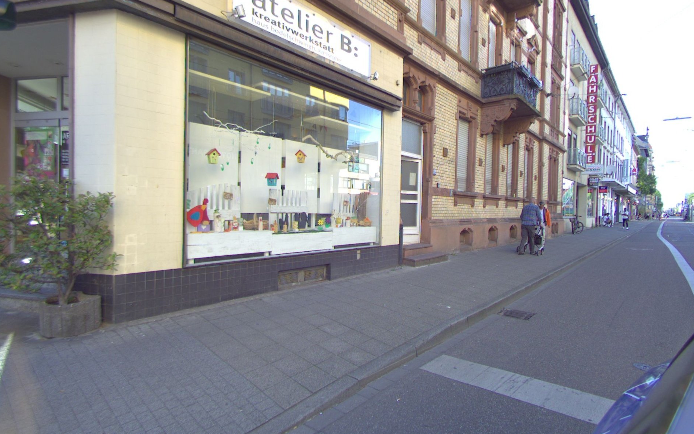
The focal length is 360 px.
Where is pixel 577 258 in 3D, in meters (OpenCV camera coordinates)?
(7.07, 1.21, 11.25)

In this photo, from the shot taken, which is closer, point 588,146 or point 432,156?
point 432,156

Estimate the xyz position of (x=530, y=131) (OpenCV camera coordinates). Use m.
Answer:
(7.84, -3.51, 15.57)

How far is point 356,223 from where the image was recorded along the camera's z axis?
7.29 meters

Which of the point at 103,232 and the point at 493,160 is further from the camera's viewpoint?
the point at 493,160

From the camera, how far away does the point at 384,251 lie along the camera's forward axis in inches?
295

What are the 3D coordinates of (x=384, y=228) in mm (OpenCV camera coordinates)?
(772, 216, 7515)

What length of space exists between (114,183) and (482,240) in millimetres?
10491

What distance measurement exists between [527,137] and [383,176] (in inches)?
423

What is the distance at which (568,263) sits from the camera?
399 inches

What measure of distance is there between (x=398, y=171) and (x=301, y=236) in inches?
116

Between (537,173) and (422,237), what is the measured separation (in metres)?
10.2

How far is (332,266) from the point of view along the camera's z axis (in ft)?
20.8

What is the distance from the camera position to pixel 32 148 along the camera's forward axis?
580cm

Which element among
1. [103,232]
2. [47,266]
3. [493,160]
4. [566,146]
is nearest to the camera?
[47,266]

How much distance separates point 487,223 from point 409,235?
4.19 m

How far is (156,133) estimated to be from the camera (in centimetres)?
411

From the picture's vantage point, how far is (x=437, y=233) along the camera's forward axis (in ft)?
31.0

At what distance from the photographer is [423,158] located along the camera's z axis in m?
9.32

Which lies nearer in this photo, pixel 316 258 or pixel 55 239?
pixel 55 239

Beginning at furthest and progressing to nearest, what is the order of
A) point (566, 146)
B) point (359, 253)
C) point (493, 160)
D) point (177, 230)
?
point (566, 146)
point (493, 160)
point (359, 253)
point (177, 230)

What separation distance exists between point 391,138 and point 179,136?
440 cm

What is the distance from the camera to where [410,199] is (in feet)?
30.0
